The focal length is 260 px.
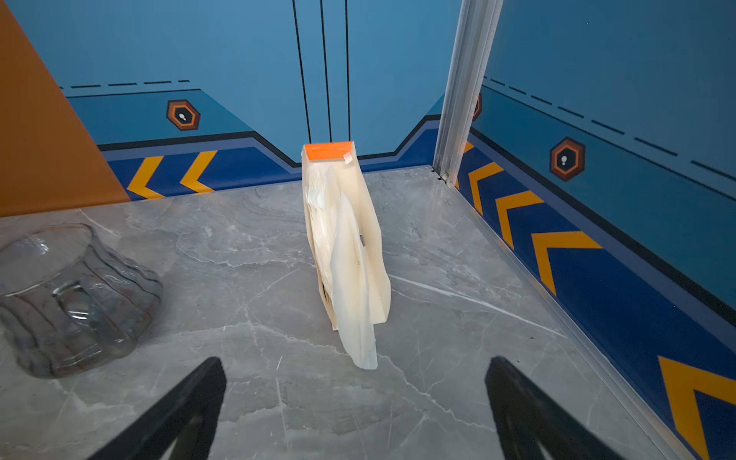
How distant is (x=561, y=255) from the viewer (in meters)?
0.326

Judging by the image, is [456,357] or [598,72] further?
[598,72]

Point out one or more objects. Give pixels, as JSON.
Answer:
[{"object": "grey glass carafe", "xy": [67, 294]}]

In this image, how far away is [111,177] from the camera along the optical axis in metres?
0.427

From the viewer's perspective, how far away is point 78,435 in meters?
0.199

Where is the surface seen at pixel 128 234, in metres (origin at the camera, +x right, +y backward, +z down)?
(-0.325, -0.365, 0.016)

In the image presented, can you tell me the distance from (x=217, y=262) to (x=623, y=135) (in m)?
0.461

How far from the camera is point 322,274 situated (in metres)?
0.239

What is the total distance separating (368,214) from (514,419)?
16.8cm

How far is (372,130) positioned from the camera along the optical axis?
0.484 meters

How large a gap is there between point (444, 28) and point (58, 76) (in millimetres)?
550

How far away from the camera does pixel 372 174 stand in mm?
484

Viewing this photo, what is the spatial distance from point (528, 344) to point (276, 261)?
0.287m

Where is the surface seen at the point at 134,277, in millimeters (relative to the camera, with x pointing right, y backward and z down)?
(-217, -250, 50)

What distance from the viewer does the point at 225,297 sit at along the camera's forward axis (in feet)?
0.951

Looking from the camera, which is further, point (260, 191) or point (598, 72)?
point (260, 191)

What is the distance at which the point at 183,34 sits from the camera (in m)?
0.346

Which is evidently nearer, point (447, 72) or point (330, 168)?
point (330, 168)
